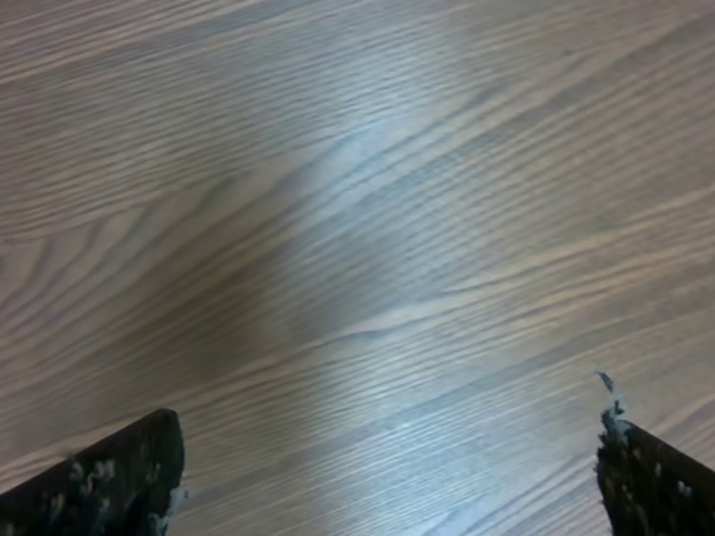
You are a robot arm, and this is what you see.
Along the camera's viewing axis, the surface at 122,210 is 0.312 meters out.
In camera coordinates, the surface at 294,276 has a depth of 0.327 meters.
Measured point to point, the surface at 300,429 and the surface at 605,104 are 0.313 meters apart.
From the lens, the surface at 605,104 is about 0.327 meters away.
The photo places the surface at 300,429 at a depth of 0.342 meters.
The surface at 122,210 and the surface at 539,371 sit about 0.306 meters from each other.
Looking through the camera, the surface at 539,371 is about 0.351 meters away.
The straight-line distance between the surface at 294,276 and the surface at 37,182 is 0.162 meters.
